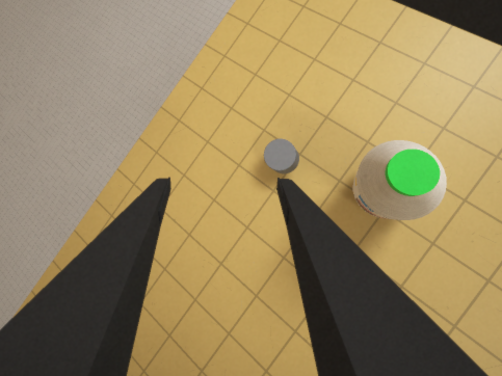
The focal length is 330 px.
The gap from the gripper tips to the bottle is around 13.2 cm.
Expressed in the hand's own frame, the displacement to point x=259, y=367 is 3.7 cm to the right, 30.3 cm down and 10.7 cm forward.
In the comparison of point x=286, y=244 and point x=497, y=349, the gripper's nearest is point x=286, y=244.
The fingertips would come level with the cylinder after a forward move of 20.9 cm.
